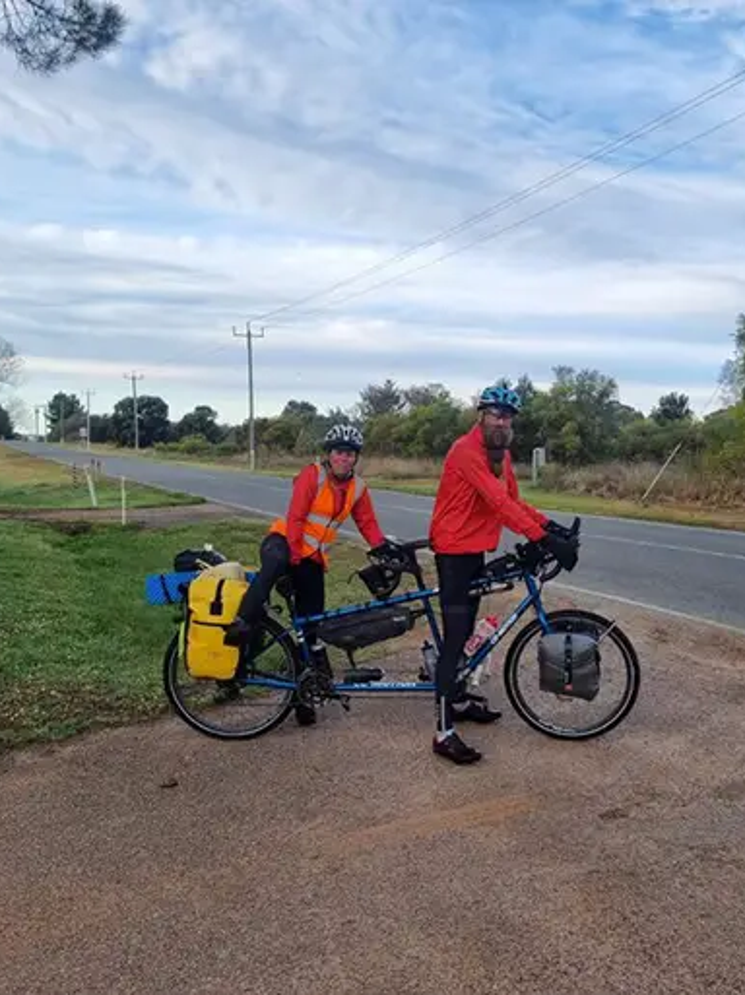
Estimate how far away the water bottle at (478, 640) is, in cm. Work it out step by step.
Endpoints: (492, 614), (472, 686)
Actual size: about 40.7 cm
Apparent size = sqrt((492 - 472)^2 + (686 - 614)^2) = 75 px
Focal length: about 1000 px
Depth = focal length * actual size / apparent size = 1000 * 40.7 / 75 = 542.7 cm
